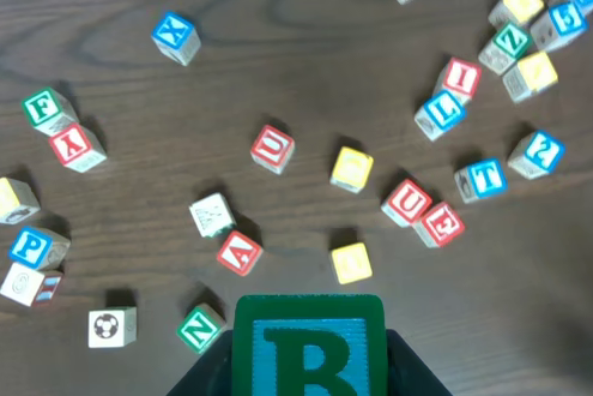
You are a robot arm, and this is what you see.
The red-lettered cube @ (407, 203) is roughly 36 millimetres across.
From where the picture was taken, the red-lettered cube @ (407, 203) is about 344 millimetres away.
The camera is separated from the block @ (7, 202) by 341 millimetres.
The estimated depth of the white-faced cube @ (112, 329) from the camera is 330 millimetres.
